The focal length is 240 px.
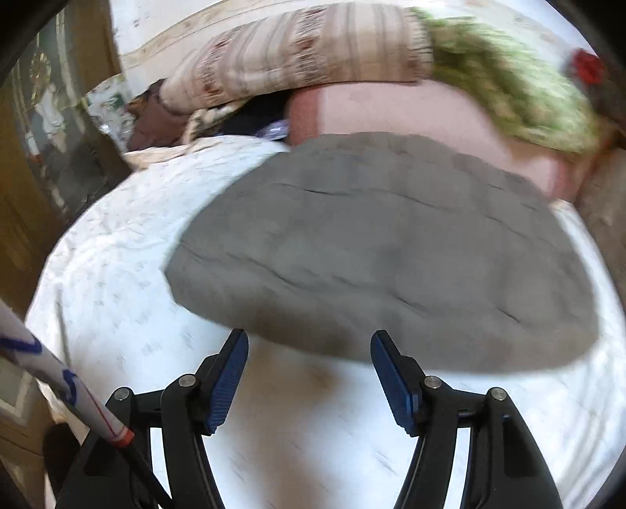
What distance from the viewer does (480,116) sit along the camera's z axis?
0.36 metres

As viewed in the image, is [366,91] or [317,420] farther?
[366,91]

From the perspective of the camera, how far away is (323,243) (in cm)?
19.1

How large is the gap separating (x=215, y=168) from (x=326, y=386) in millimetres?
517

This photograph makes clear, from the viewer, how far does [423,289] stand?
16.0cm

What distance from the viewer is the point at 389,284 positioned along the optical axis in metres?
0.17

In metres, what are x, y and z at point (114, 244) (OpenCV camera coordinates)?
(-0.402, -0.054, 0.373)

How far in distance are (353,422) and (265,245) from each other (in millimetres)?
175

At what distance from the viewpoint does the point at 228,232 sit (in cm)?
21.8

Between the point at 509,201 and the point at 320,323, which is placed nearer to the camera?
the point at 320,323

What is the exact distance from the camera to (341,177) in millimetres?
232

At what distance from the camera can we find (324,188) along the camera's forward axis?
0.737ft

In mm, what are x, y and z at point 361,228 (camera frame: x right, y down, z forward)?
(41, -33, 189)

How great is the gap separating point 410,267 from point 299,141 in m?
0.50

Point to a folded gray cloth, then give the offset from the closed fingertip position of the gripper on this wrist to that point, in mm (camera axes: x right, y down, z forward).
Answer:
[375, 250], offset (49, -51, 50)

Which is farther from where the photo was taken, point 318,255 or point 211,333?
point 211,333

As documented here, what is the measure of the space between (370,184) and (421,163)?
0.267ft

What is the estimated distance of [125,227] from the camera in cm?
41.1
